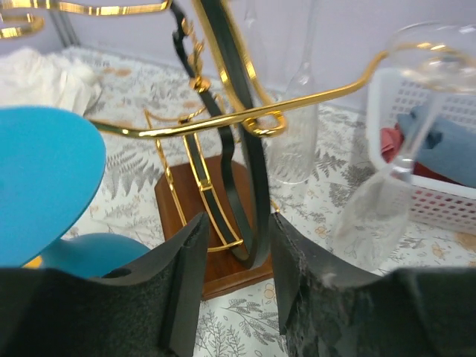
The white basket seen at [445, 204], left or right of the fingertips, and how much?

23.4 cm to the right to line up with the white basket seen at [445, 204].

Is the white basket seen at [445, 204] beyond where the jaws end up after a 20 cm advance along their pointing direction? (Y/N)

N

